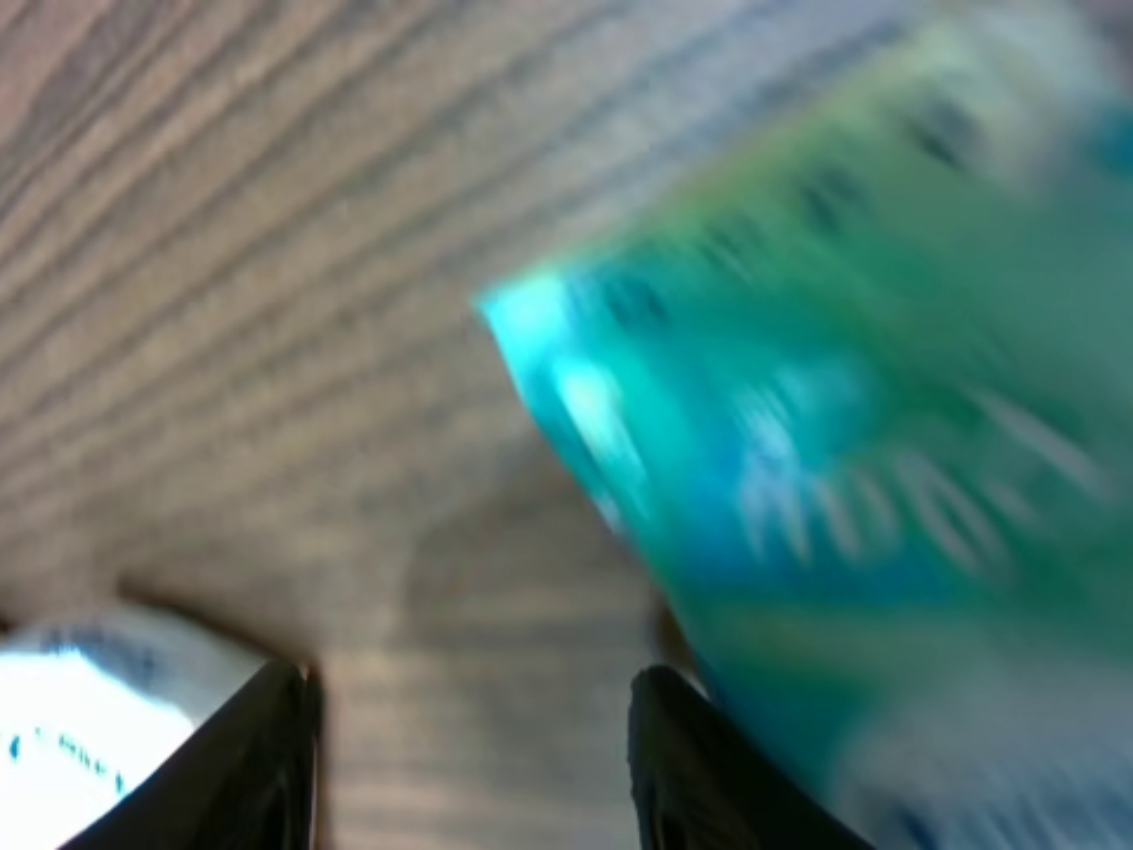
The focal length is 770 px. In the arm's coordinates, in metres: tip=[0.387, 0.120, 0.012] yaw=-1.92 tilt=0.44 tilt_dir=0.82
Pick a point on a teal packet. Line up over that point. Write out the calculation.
Teal packet: pixel (883, 376)
Where the gripper would land: (543, 628)
Error right in the picture ≈ 0.040 m
Error up in the picture ≈ 0.043 m
Picture right, in the arm's axes = (cos(yaw), sin(yaw)) = (cos(-1.92), sin(-1.92)) = (-0.342, -0.940)
Picture up, in the arm's axes = (-sin(yaw), cos(yaw)) = (0.940, -0.342)
Move = error right · picture right + error up · picture up = 0.040 · (-0.342, -0.940) + 0.043 · (0.940, -0.342) = (0.027, -0.052) m
Goal = tip + move = (0.387, 0.120) + (0.027, -0.052) = (0.414, 0.068) m
Length of the move = √(0.027² + (-0.052)²) = 0.059 m
Lined up before the move (within 0.02 m)? 0.059 ≥ 0.02, so no
